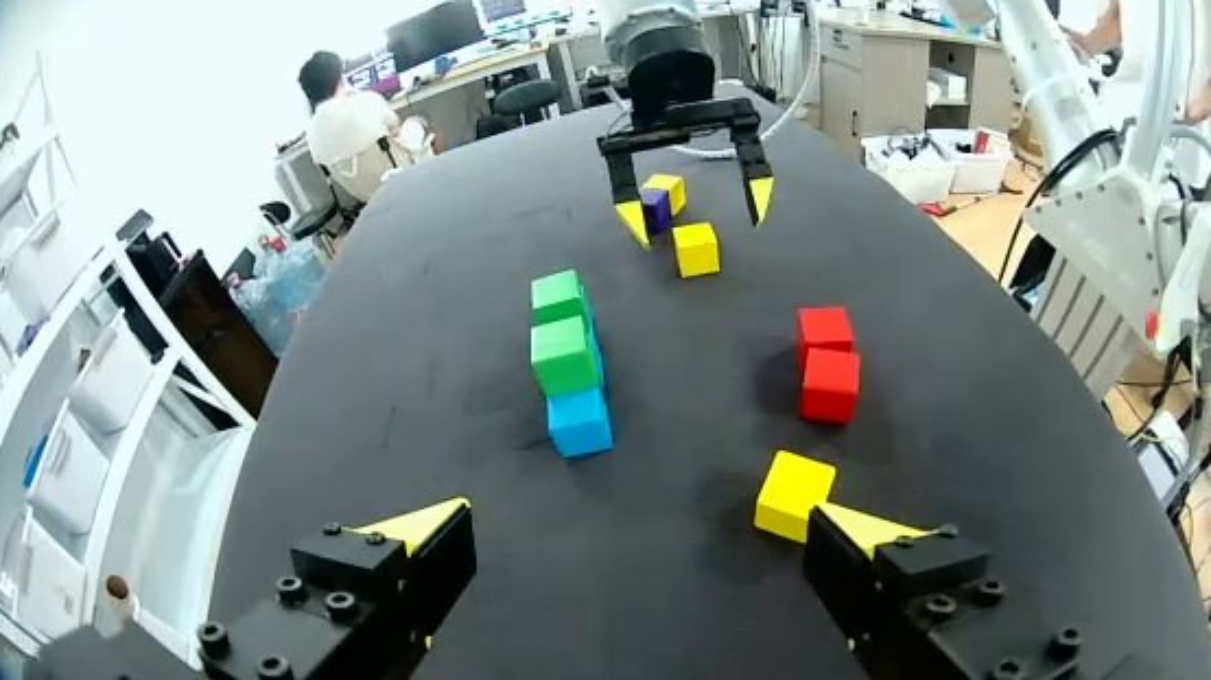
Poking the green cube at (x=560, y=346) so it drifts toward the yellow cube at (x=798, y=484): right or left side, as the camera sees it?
Left.
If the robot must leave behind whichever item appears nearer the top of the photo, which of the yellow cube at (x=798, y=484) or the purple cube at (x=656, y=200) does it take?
The yellow cube.
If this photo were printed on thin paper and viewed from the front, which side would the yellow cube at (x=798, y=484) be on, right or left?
Right.
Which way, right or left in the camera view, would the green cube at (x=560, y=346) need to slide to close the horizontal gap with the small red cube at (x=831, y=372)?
Right.
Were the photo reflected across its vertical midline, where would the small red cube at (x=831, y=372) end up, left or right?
Left.
